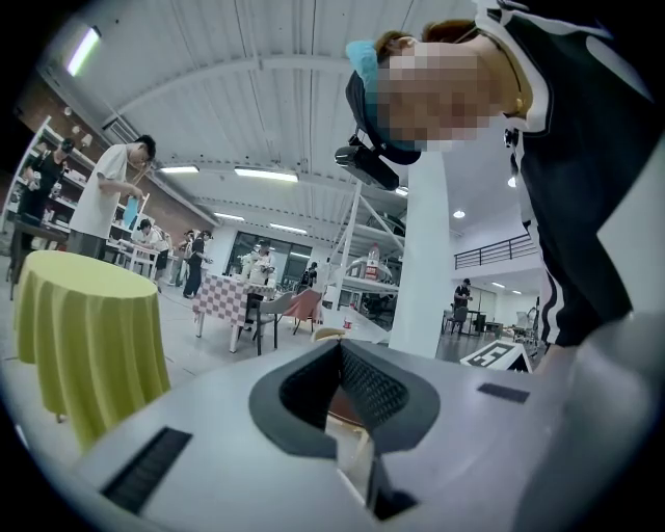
What's the z-distance of the surface at (413, 270) from the camera?
(A) 0.8 feet (B) 0.4 feet (C) 1.6 feet (D) 3.4 feet
(D) 3.4 feet
how about the surface at (236, 347), is it farther than 3 feet from the camera
(A) No (B) Yes
(B) Yes
Estimate how far from the lens the surface at (443, 181) is.
(A) 3.6 feet (B) 7.8 feet
(A) 3.6 feet
